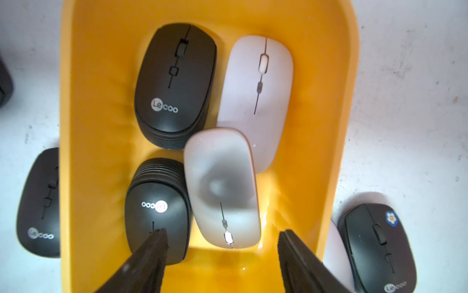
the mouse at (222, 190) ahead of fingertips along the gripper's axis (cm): 4.1
